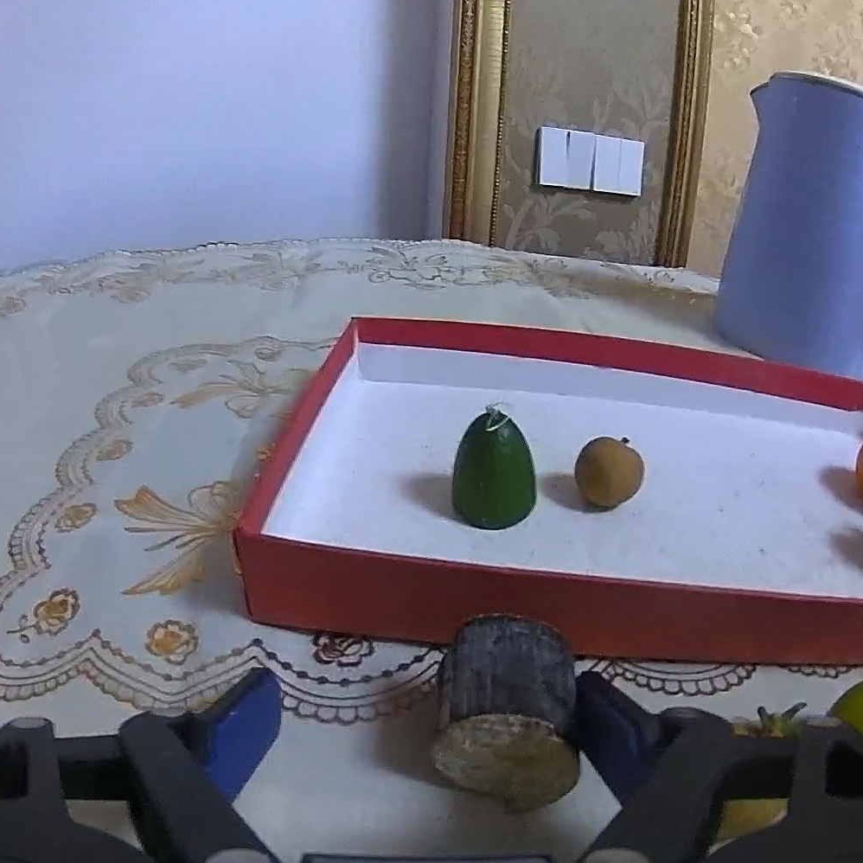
Compared with the dark cut cane segment, the brown round fruit at (610, 470) is, in distance from the camera, farther.
the dark cut cane segment is the destination; in depth from the camera, the green avocado-shaped fruit at (495, 473) goes closer
The way the brown round fruit at (610, 470) must go, vertically in the frame, to land at the dark cut cane segment is down.
